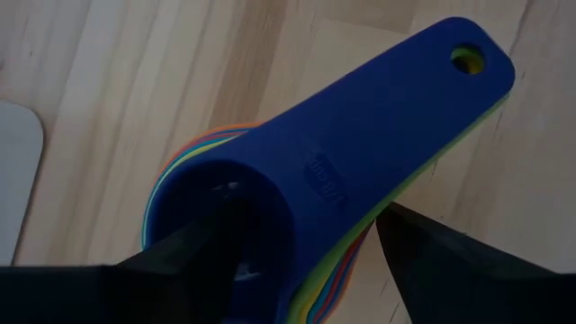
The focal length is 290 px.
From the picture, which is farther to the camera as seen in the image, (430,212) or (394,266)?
(430,212)

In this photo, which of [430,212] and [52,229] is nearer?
[430,212]

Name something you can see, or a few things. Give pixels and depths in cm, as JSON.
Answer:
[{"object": "dark blue cup", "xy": [360, 157], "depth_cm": 7.8}]

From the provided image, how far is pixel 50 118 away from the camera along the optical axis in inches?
7.86

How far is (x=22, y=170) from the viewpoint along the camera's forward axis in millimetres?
200

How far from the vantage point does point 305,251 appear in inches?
2.99

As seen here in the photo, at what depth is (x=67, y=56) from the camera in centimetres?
19.7

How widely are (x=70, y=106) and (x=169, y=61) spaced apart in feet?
0.266

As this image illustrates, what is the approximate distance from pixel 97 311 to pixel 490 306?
67mm

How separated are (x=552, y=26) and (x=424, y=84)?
99 millimetres

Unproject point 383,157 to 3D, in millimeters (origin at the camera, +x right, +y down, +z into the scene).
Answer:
(25, -2, 78)

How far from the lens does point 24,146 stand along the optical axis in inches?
7.85

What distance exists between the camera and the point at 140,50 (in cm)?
18.2

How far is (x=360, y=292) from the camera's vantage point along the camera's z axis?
14.5cm

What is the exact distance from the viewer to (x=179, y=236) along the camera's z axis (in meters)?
0.072

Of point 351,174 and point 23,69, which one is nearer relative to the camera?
point 351,174

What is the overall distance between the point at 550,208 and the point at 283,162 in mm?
128

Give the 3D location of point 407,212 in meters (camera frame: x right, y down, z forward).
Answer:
(0.038, 0.015, 0.093)
